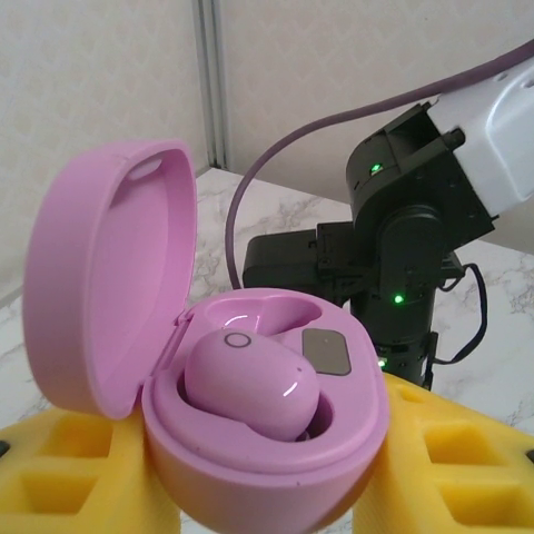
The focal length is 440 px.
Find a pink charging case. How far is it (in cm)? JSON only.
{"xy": [112, 333], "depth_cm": 7.5}
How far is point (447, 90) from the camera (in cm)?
23.0
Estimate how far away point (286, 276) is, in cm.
27.0
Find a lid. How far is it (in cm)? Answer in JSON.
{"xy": [112, 241], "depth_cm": 7.3}
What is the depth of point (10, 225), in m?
0.571
